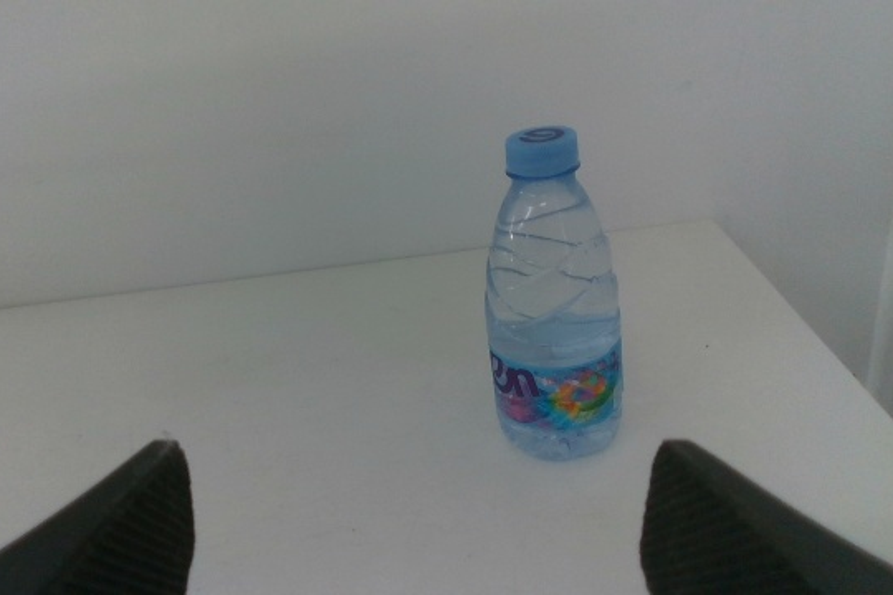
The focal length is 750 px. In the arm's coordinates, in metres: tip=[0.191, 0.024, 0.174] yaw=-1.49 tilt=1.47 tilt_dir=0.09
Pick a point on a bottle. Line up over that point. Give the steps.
Bottle: pixel (553, 314)
Going straight down, the gripper lands: below the image
Offset right in the image ≈ 0.061 m
Offset up in the image ≈ 0.204 m
Image right, in the arm's axes = (cos(yaw), sin(yaw)) = (cos(-1.49), sin(-1.49)) = (0.081, -0.997)
Image up, in the arm's axes = (-sin(yaw), cos(yaw)) = (0.997, 0.081)
Move = offset right · image right + offset up · image up = 0.061 · (0.081, -0.997) + 0.204 · (0.997, 0.081) = (0.208, -0.044) m
Goal = tip + move = (0.191, 0.024) + (0.208, -0.044) = (0.399, -0.020) m
Length of the move = √(0.208² + (-0.044)²) = 0.213 m
Lined up already (within 0.02 m)? 0.213 ≥ 0.02, so no
